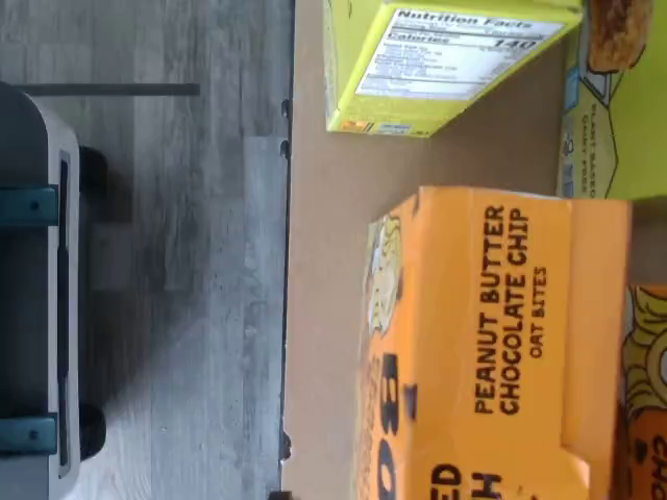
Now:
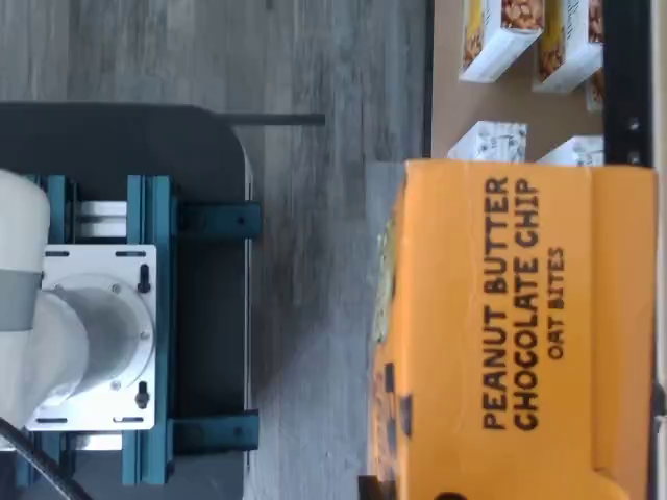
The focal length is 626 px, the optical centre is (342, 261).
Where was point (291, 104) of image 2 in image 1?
[162, 73]
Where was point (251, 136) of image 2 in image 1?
[120, 108]
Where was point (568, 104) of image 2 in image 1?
hidden
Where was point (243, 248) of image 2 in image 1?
[46, 236]
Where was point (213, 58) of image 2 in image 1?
[77, 23]
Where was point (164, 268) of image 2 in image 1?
out of view
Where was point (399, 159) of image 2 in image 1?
[281, 134]
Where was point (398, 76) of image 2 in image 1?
[280, 43]
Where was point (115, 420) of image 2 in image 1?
out of view
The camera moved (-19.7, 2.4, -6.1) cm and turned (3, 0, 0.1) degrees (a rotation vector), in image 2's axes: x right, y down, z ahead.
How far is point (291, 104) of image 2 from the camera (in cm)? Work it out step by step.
Same point in image 1: (162, 73)
Lens distortion: small
Corrected for the turn = (162, 73) rotated by (-3, 0, -0.1) degrees = (164, 109)
Shift in x = 164 - 291 = -127 px
Pixels from centre = 164 - 342 = -178 px
Depth = (focal length × move right - pixels from centre × move ahead) / shift = (626 × (-19.7) - (-178) × (-6.1)) / (-127) = (-12332.2 - 1085.8) / (-127) = -13418 / (-127) = 105.7 cm
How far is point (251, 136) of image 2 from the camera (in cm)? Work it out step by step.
Same point in image 1: (120, 108)
Lens distortion: small
Corrected for the turn = (120, 108) rotated by (-3, 0, -0.1) degrees = (122, 143)
Shift in x = 122 - 251 = -129 px
Pixels from centre = 122 - 342 = -220 px
Depth = (focal length × move right - pixels from centre × move ahead) / shift = (626 × (-19.7) - (-220) × (-6.1)) / (-129) = (-12332.2 - 1342) / (-129) = -13674.2 / (-129) = 106.0 cm
